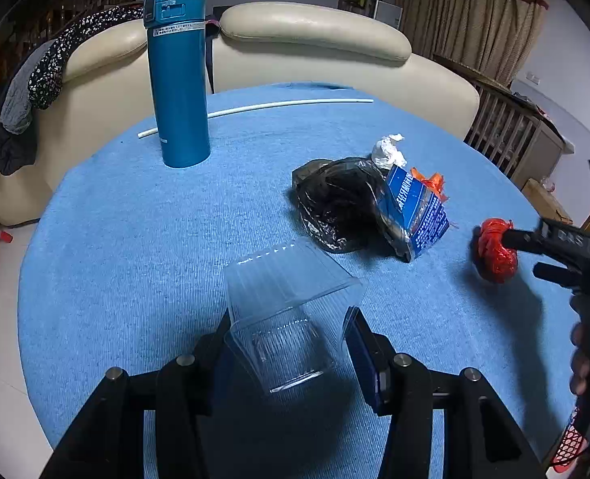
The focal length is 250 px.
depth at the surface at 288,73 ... 55.1 cm
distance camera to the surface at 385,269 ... 20.0 cm
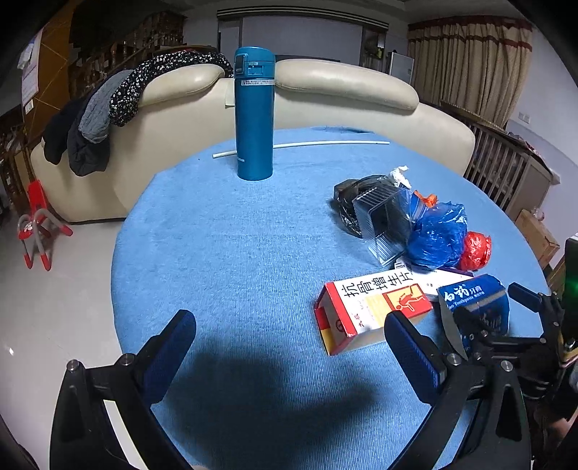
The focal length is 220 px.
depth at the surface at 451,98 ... 208.6 cm
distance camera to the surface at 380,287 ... 15.8 cm
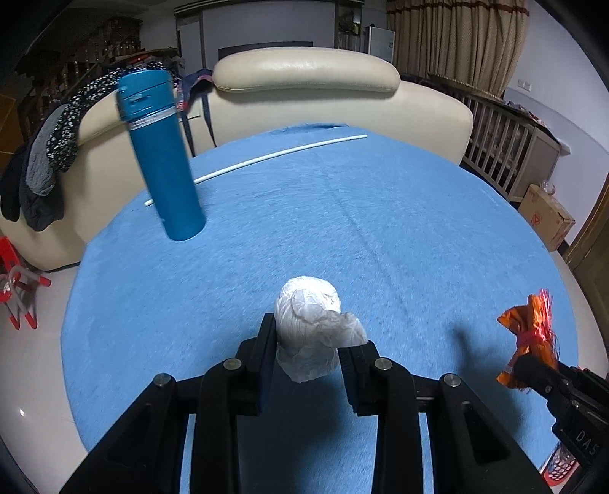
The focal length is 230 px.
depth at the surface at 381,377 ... 7.2 cm
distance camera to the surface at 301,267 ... 25.9 cm
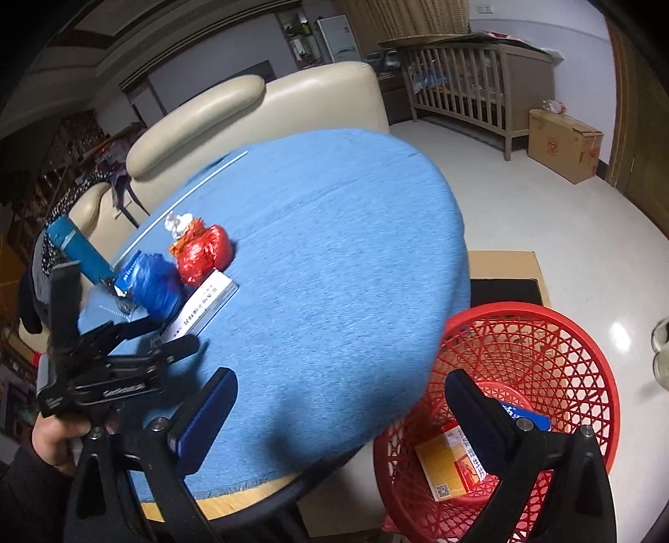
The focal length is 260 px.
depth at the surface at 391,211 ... 26.4 cm
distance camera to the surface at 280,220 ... 31.8 cm
